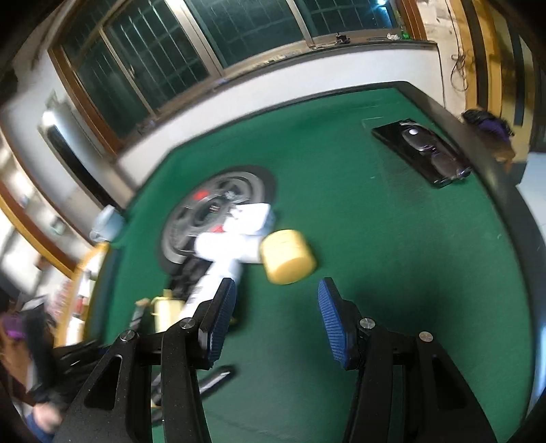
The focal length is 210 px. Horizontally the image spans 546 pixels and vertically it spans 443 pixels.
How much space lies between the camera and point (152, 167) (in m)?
1.569

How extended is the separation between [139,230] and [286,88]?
109.0 cm

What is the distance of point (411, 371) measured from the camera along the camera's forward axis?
0.051 metres

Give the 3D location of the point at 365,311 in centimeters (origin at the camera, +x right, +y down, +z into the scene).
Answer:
(7.4, 6.4, 15.0)

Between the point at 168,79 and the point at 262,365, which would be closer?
the point at 262,365

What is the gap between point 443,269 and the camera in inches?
5.45

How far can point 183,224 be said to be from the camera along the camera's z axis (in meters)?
0.336

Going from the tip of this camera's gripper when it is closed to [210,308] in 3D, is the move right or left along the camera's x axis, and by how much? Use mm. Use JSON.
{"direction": "left", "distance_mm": 29}

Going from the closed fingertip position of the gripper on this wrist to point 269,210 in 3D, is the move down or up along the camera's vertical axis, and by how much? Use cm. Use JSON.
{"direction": "up", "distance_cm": 6.1}

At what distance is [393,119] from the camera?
0.996ft

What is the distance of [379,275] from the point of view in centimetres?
16.4

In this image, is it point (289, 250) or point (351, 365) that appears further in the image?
point (289, 250)

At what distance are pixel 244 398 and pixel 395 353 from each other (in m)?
0.141

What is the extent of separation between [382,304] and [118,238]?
0.574m

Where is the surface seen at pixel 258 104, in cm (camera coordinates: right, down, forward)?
(-9.3, -77.6, 111.0)

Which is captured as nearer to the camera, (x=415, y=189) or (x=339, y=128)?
(x=415, y=189)

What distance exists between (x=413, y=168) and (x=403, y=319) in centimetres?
19.1

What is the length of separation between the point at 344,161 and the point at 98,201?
194.8 cm

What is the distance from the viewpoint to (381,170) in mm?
240

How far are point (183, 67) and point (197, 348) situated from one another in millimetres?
1728

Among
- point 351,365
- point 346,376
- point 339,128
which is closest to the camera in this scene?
point 351,365

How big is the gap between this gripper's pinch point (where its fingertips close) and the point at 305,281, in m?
0.067

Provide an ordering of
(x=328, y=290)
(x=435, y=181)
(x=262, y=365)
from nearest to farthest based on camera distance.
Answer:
(x=328, y=290) → (x=262, y=365) → (x=435, y=181)

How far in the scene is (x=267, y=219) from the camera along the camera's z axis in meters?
0.230

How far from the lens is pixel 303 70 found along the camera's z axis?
2.969 feet

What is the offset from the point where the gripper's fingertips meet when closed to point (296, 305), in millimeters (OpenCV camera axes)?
(19, 29, 49)

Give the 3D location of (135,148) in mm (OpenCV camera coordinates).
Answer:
(-1195, -723, 1417)
